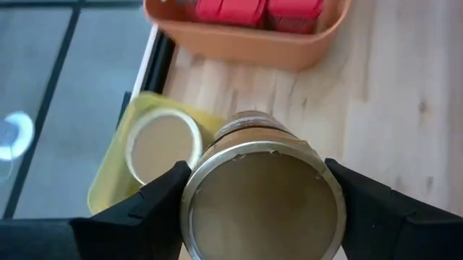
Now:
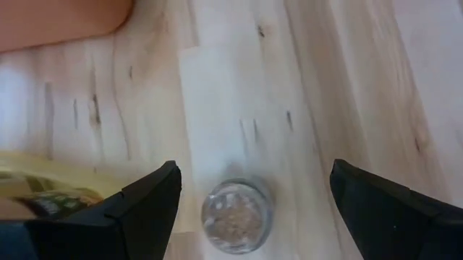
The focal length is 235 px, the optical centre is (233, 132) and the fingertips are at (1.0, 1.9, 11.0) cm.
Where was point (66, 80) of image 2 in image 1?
[250, 92]
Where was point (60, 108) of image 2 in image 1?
[241, 109]
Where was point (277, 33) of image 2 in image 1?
[436, 113]
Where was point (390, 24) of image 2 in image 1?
out of view
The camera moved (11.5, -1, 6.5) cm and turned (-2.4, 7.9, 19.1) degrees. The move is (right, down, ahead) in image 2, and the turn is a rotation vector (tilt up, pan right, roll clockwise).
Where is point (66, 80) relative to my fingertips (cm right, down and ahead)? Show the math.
Same point in image 1: (250, 92)
Lens distortion: small
Corrected for the turn = (250, 92) rotated by (2.4, -7.9, -19.1) degrees = (202, 84)
Parallax in x = 202 - 66 = 136 px
Pixels from centre = 202 - 233 = -31 px
Depth = (focal length × move right - pixels from centre × move ahead) / parallax = (235 × 11.5 - (-31) × 6.5) / 136 = (2702.5 - (-201.5)) / 136 = 2904 / 136 = 21.4 cm
Right of the camera ≈ -15.5 cm
Down from the camera ≈ -4.8 cm
Offset = (right, down, depth) - fingertips = (-15.5, -4.8, 21.4) - (1.0, 1.9, 11.0) = (-16.5, -6.7, 10.4) cm
Between the fingers? no
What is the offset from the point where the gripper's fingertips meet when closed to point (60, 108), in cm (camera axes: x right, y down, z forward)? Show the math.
Same point in image 1: (241, 109)
Lens distortion: small
Corrected for the turn = (241, 109) rotated by (2.4, -7.9, -19.1) degrees = (199, 103)
Parallax in x = 199 - 60 = 139 px
Pixels from centre = 199 - 233 = -34 px
Depth = (focal length × move right - pixels from centre × move ahead) / parallax = (235 × 11.5 - (-34) × 6.5) / 139 = (2702.5 - (-221)) / 139 = 2923.5 / 139 = 21.0 cm
Right of the camera ≈ -15.7 cm
Down from the camera ≈ -2.2 cm
Offset = (right, down, depth) - fingertips = (-15.7, -2.2, 21.0) - (1.0, 1.9, 11.0) = (-16.7, -4.1, 10.0) cm
Between the fingers? no
